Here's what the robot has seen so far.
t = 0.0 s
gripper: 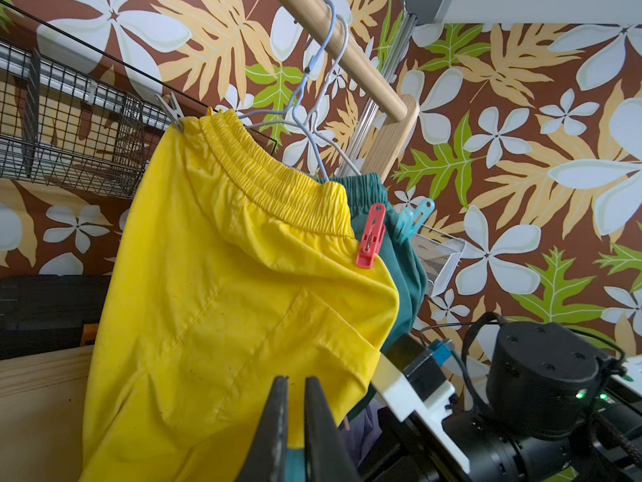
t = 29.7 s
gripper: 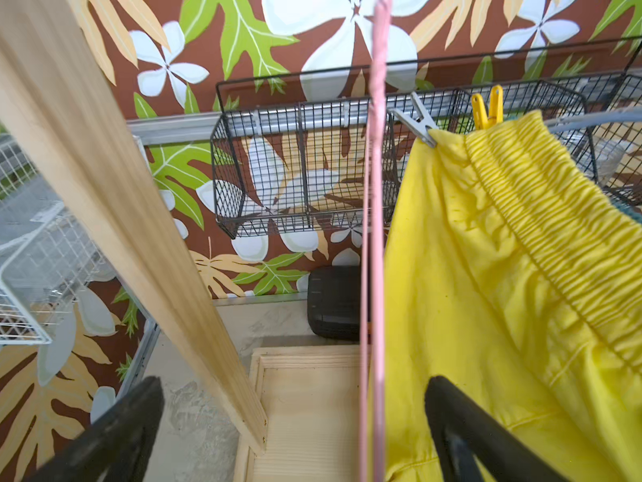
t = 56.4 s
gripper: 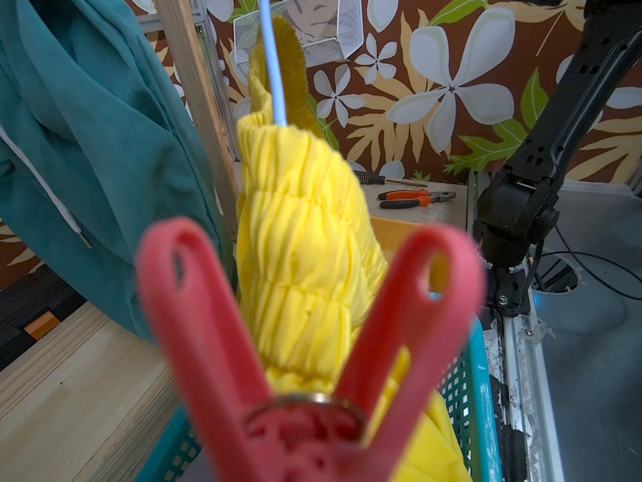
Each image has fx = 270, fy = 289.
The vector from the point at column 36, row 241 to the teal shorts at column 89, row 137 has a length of 27.0cm.
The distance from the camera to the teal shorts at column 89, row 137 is 14.2cm.
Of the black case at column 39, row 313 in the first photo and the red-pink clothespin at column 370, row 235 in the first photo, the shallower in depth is the red-pink clothespin.
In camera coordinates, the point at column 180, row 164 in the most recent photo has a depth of 16.9cm.
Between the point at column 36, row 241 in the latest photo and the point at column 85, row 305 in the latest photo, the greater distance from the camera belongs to the point at column 85, row 305 in the latest photo.
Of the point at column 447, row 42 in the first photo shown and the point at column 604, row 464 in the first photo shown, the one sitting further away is the point at column 447, row 42 in the first photo shown.
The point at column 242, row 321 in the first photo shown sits 26.9cm from the camera.
